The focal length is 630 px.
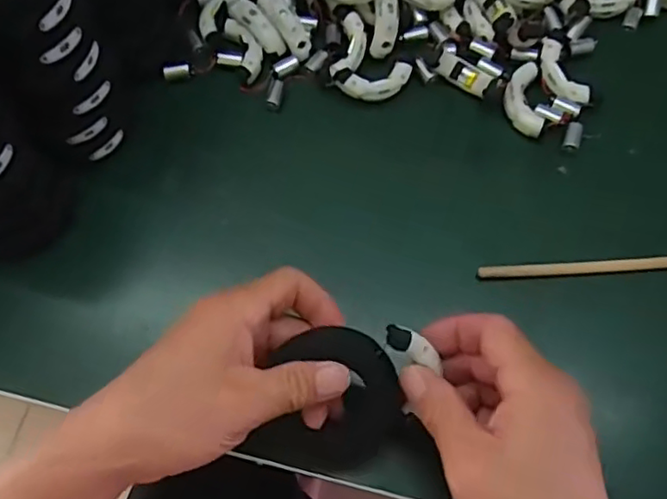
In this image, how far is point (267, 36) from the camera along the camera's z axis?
0.47 m

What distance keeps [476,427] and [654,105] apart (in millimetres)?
284

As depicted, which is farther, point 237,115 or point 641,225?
point 237,115

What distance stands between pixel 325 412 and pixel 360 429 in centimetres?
6.0

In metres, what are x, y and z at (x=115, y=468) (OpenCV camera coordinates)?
(-0.097, 0.098, 0.278)

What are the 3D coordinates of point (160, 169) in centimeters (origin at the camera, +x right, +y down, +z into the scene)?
(-12.2, -5.6, 44.9)

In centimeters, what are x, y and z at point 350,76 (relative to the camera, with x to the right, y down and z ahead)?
(1.2, -12.0, 44.4)

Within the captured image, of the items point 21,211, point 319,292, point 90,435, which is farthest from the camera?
point 21,211

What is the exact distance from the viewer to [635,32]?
1.540ft

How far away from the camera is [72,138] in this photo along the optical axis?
417 millimetres

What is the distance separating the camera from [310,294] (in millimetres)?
335

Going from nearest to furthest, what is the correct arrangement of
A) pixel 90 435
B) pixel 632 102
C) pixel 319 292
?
pixel 90 435, pixel 319 292, pixel 632 102

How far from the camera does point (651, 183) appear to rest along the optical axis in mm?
423

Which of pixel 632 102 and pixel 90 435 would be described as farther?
pixel 632 102

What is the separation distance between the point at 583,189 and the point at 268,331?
238mm

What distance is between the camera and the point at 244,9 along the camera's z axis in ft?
1.53

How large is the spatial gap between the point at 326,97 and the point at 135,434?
0.924ft

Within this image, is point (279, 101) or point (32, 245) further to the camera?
point (279, 101)

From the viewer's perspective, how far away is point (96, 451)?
274mm

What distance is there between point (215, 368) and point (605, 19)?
383 millimetres

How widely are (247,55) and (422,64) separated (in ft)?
0.42

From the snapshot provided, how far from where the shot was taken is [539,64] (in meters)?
0.45

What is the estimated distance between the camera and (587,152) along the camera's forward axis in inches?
17.04
